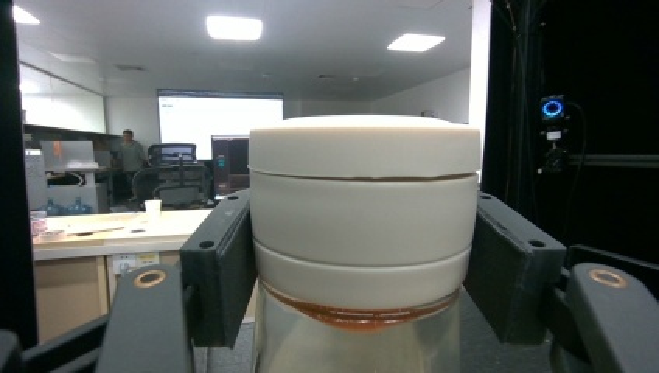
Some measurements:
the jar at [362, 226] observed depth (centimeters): 7
